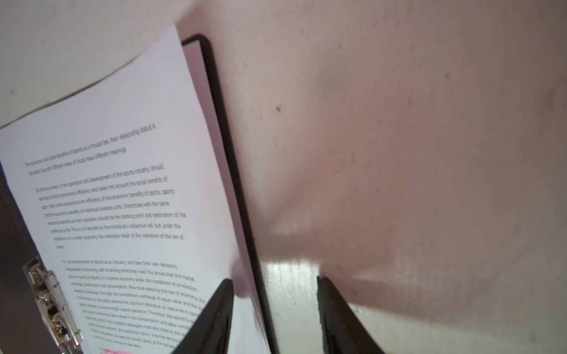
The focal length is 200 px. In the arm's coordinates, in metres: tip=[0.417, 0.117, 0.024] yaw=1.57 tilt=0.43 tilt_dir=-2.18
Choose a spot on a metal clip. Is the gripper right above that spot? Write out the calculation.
Metal clip: pixel (58, 306)
Where the gripper would land: (278, 275)
Offset right in the picture ~ -0.188 m
Offset up in the picture ~ -0.066 m
Picture right, in the arm's axes = (cos(yaw), sin(yaw)) = (cos(1.57), sin(1.57)) = (0.001, 1.000)
Picture up, in the arm's axes = (-sin(yaw), cos(yaw)) = (-1.000, 0.001)
Move = offset right * picture right + offset up * picture up = -0.188 * (0.001, 1.000) + (-0.066) * (-1.000, 0.001) = (0.066, -0.188) m
Target = tip + move = (0.417, 0.117) + (0.066, -0.188) = (0.483, -0.071) m
Distance to move = sqrt(0.066**2 + (-0.188)**2) = 0.199 m
Lined up (within 0.02 m)? 0.199 >= 0.02, so no
